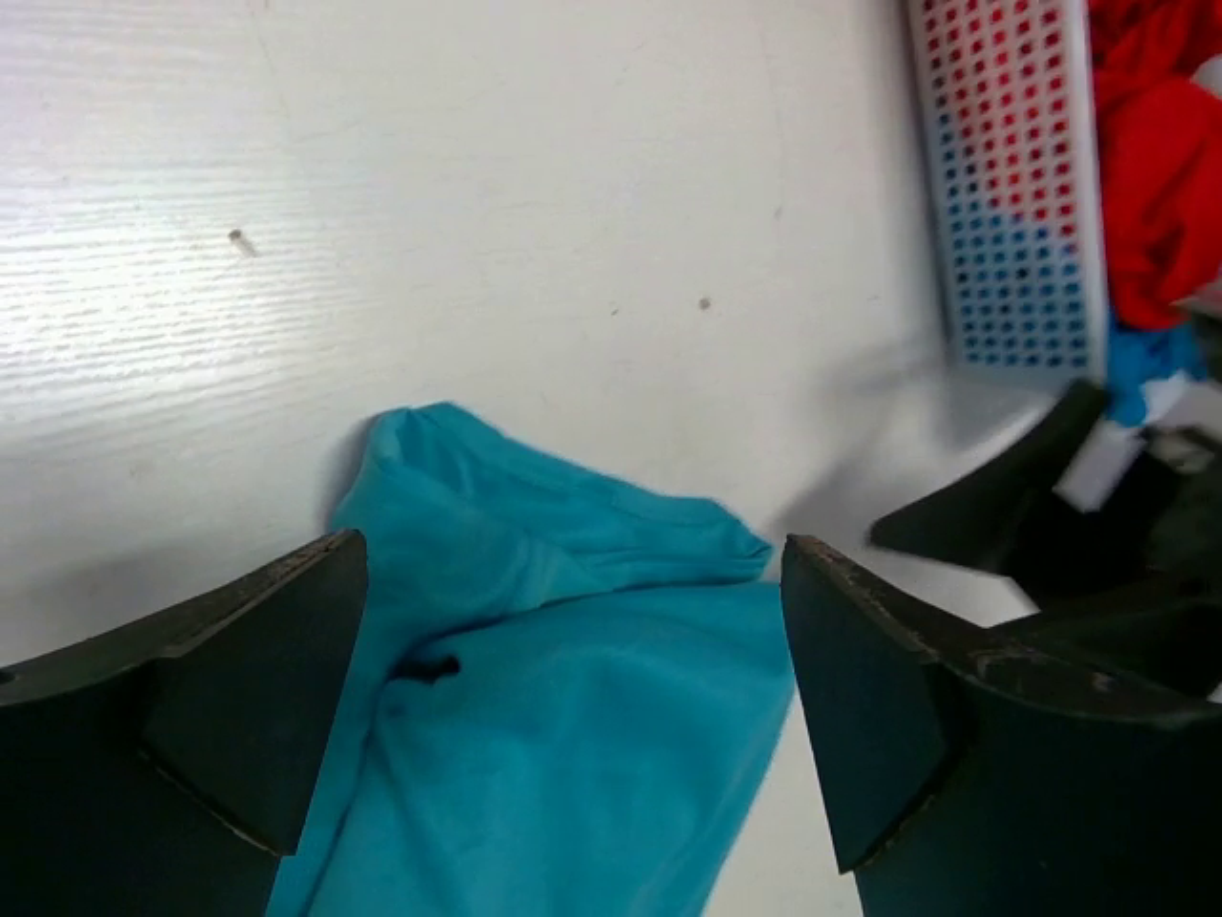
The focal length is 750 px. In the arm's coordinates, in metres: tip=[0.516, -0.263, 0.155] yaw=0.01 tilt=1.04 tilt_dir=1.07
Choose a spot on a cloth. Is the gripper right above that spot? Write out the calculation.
Cloth: at (579, 772)
Going straight down, the gripper lands at: (353, 509)
Offset right in the image ≈ 0.077 m
Offset up in the image ≈ -0.101 m
Image right, in the arm's axes = (cos(yaw), sin(yaw)) = (cos(0.01), sin(0.01)) = (1.000, 0.010)
Image up, in the arm's axes = (-sin(yaw), cos(yaw)) = (-0.010, 1.000)
Move = offset right × image right + offset up × image up = 0.077 × (1.000, 0.010) + (-0.101) × (-0.010, 1.000) = (0.078, -0.100) m
Target = tip + move = (0.516, -0.263) + (0.078, -0.100) = (0.594, -0.363) m
Distance to move = √(0.078² + (-0.100)²) = 0.127 m
Lined up (within 0.02 m)? 0.127 ≥ 0.02, so no
